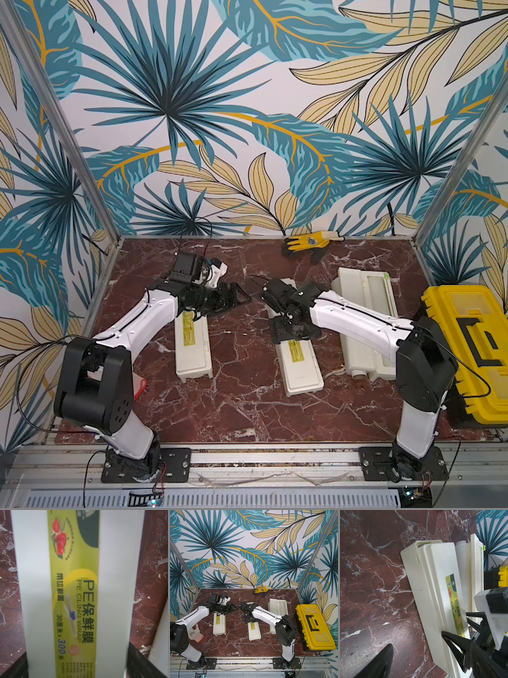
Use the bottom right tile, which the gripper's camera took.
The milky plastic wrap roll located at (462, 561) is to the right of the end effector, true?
Yes

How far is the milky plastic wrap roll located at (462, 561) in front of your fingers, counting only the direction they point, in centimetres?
That'd be 30.8 centimetres.

